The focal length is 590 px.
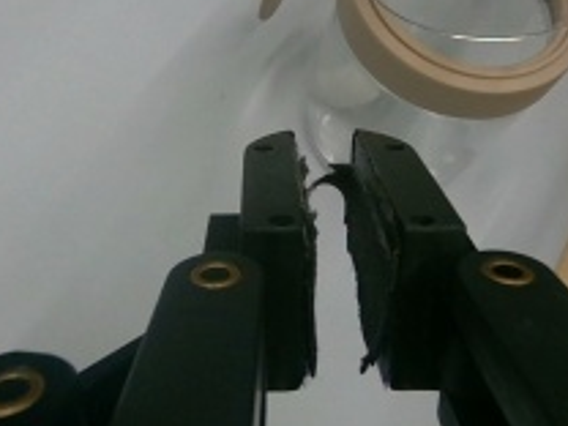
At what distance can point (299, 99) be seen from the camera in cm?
27.0

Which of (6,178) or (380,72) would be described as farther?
(6,178)

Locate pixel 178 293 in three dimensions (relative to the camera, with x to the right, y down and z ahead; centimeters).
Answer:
(-1.3, 1.0, 7.3)

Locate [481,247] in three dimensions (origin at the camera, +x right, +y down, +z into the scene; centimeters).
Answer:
(8.6, 1.5, 25.8)

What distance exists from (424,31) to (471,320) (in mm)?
126

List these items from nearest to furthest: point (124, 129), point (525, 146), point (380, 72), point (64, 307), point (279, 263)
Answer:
point (279, 263), point (380, 72), point (64, 307), point (124, 129), point (525, 146)

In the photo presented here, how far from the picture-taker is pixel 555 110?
0.291m

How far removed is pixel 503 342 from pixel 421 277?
21 mm

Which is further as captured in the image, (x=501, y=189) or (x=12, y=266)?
(x=501, y=189)

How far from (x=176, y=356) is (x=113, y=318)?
17.2cm

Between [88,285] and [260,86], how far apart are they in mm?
116

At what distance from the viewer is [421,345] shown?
0.086 meters

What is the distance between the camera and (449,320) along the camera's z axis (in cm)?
8.3

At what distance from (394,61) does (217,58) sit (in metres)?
0.120

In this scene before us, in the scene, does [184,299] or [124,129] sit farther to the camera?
[124,129]

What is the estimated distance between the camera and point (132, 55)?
0.870 ft

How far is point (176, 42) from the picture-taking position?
0.889 feet

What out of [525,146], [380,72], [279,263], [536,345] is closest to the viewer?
[536,345]

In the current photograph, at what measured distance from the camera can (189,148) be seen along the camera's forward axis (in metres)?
0.254

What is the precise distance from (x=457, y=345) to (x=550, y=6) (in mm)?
145

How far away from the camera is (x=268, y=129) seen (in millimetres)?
262

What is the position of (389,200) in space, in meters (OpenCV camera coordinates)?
(0.016, -0.002, 0.092)

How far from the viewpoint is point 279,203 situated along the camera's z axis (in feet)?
0.298
